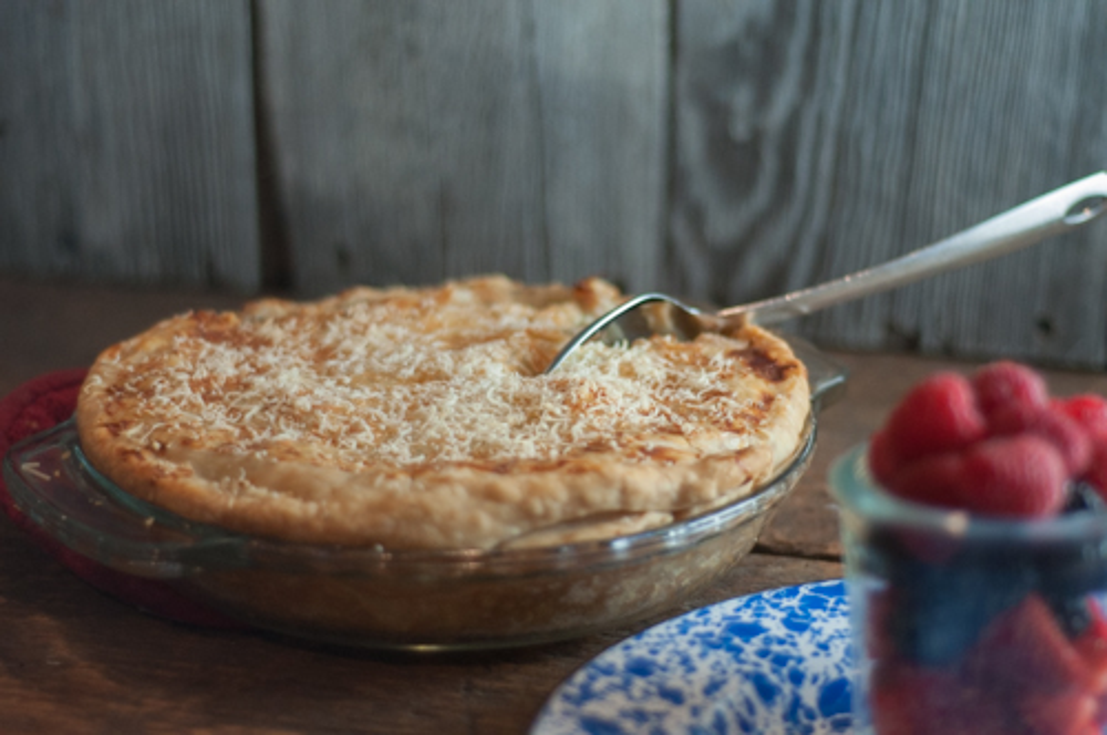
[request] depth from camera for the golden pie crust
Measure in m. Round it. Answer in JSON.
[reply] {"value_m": 0.52}
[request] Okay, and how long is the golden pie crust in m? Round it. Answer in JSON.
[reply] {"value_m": 0.24}
